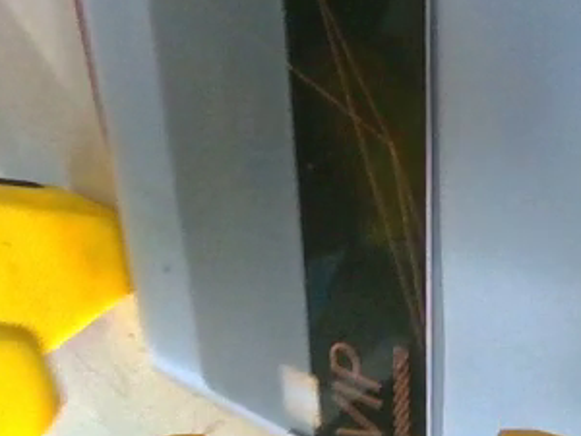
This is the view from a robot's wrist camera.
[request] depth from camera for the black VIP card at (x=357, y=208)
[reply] about 0.110 meters
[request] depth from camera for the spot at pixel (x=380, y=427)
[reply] about 0.125 meters
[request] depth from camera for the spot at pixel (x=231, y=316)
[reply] about 0.141 meters
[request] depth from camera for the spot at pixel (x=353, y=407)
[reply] about 0.127 meters
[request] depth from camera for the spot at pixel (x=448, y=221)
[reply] about 0.100 meters
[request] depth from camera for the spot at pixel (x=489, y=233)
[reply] about 0.096 meters
